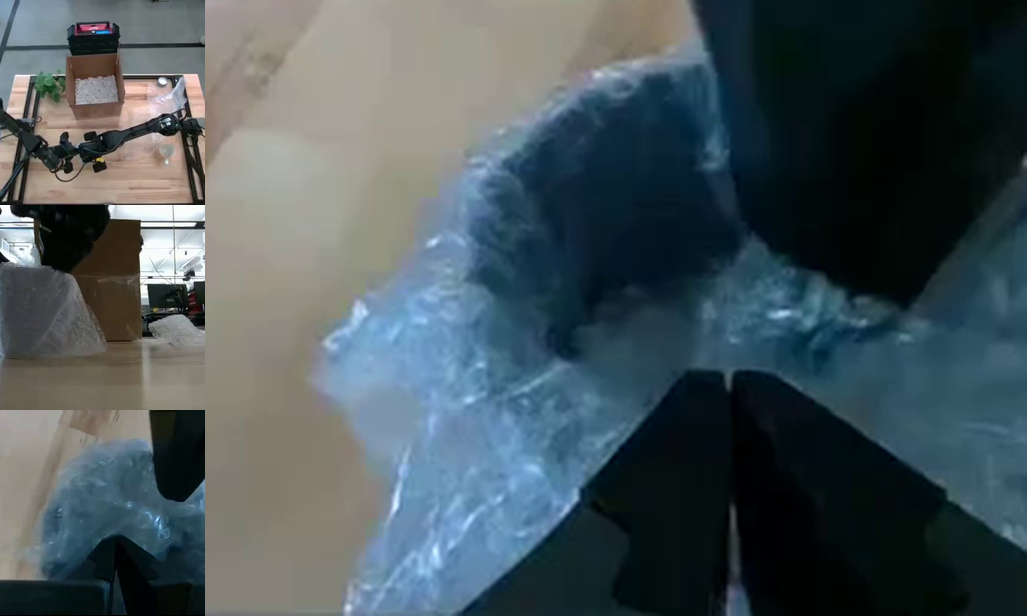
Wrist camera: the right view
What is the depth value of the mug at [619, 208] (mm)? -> About 146 mm from the camera.
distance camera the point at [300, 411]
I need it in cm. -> It's roughly 22.4 cm from the lens.
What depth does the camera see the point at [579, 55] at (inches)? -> I'd say 11.9 in.
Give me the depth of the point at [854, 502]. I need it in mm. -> Roughly 74 mm.
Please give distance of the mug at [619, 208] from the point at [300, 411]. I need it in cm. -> Somewhere around 11.3 cm.
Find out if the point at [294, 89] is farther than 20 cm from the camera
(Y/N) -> Y
